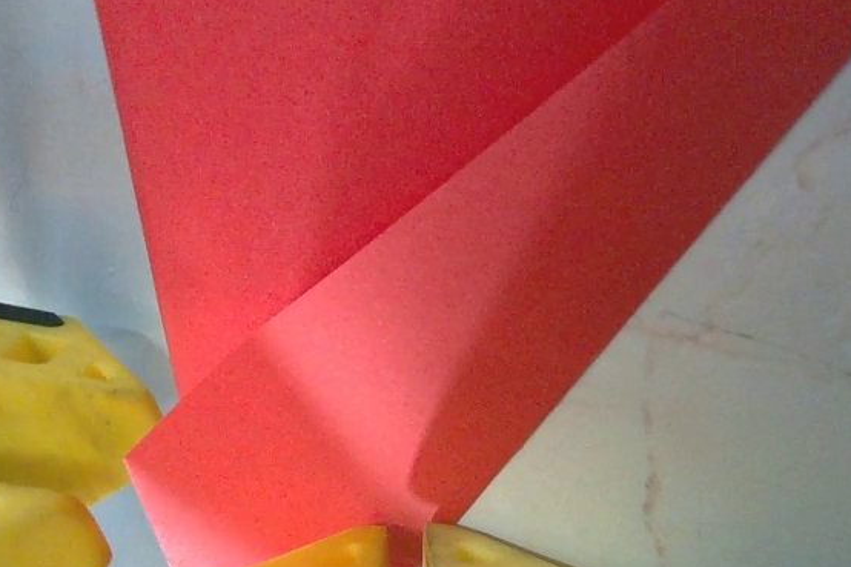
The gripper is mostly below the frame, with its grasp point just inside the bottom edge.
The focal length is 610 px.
In the tool frame, the red sheet seen at (378,401)'s up/down displacement from the approach line is 0.026 m up.
The left/right displacement of the red sheet seen at (378,401) relative to the tool tip is 0.004 m left.
From the look of it, the red sheet seen at (378,401) is 0.085 m from the camera.
